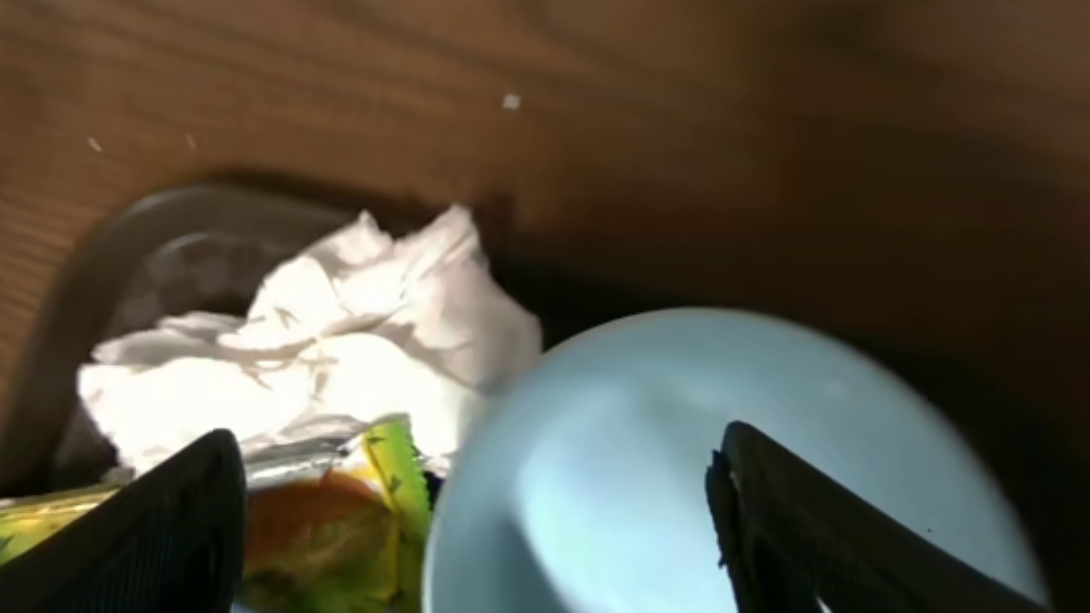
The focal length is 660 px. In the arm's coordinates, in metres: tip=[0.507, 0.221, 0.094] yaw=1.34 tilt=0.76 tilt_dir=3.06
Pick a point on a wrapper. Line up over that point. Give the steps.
Wrapper: pixel (311, 530)
Spot straight below the gripper: (501, 478)
Gap right in the picture: about -0.053 m
Gap up in the picture: about -0.015 m
Picture right, in the arm's axes = (cos(yaw), sin(yaw)) = (cos(1.34), sin(1.34)) = (0.229, 0.973)
Picture up, in the arm's axes = (-sin(yaw), cos(yaw)) = (-0.973, 0.229)
Move = gap right * picture right + gap up * picture up = -0.053 * (0.229, 0.973) + (-0.015) * (-0.973, 0.229) = (0.002, -0.055) m
Goal = tip + move = (0.507, 0.221) + (0.002, -0.055) = (0.509, 0.166) m
Length of the move = sqrt(0.002^2 + (-0.055)^2) = 0.055 m
Lined up before the move (within 0.02 m)? 0.055 >= 0.02, so no
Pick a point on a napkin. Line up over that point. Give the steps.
Napkin: pixel (311, 339)
Spot straight below the gripper: (501, 478)
Gap right in the picture: about -0.051 m
Gap up in the picture: about 0.034 m
Picture right, in the arm's axes = (cos(yaw), sin(yaw)) = (cos(1.34), sin(1.34)) = (0.229, 0.973)
Picture up, in the arm's axes = (-sin(yaw), cos(yaw)) = (-0.973, 0.229)
Move = gap right * picture right + gap up * picture up = -0.051 * (0.229, 0.973) + 0.034 * (-0.973, 0.229) = (-0.045, -0.042) m
Goal = tip + move = (0.507, 0.221) + (-0.045, -0.042) = (0.462, 0.179) m
Length of the move = sqrt((-0.045)^2 + (-0.042)^2) = 0.062 m
Lined up before the move (within 0.02 m)? 0.062 >= 0.02, so no
